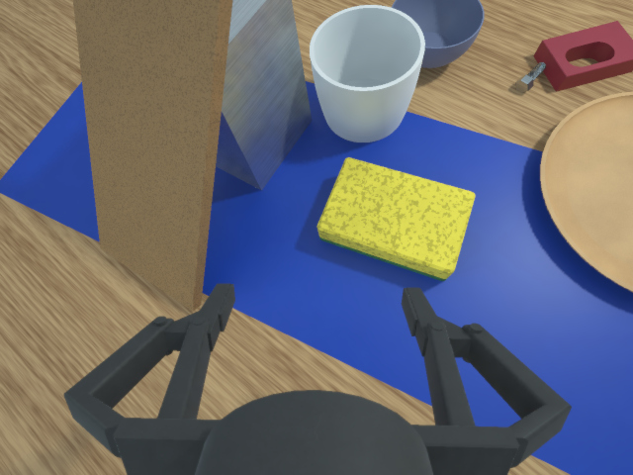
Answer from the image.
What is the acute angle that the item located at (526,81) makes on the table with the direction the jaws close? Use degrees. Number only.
47
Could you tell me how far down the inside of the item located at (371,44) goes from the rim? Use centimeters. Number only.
7
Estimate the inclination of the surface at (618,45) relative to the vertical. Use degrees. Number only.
89
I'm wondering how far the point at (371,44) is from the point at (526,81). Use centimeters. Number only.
14
